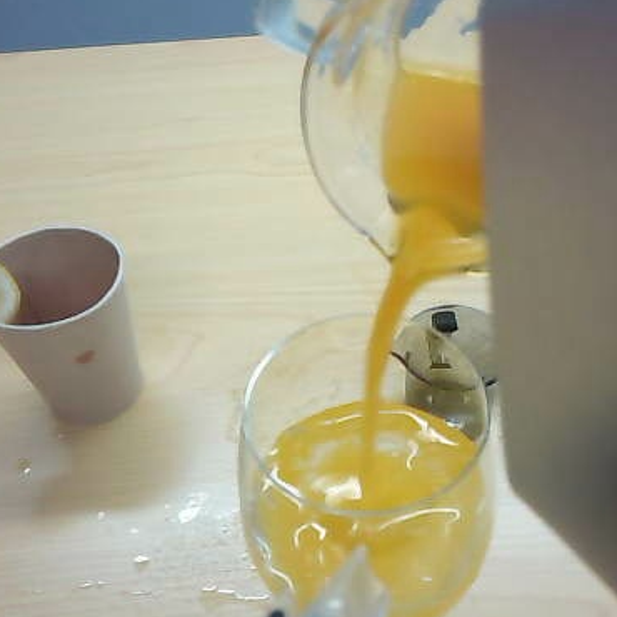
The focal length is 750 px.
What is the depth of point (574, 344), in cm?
7.5
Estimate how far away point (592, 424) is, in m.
0.076
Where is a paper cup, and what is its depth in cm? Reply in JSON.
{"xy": [72, 344], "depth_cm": 37.4}
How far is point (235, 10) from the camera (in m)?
0.710
